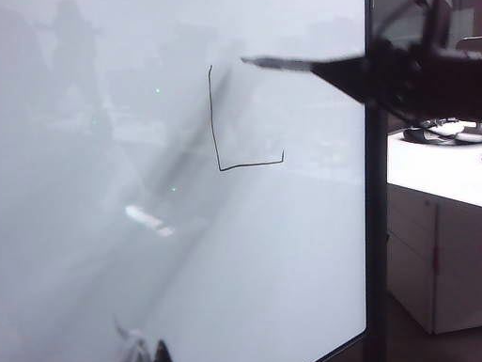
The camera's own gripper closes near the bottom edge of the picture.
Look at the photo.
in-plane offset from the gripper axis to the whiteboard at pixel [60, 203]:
130 millimetres to the left and 154 millimetres down
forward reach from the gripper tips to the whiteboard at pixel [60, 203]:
318 millimetres
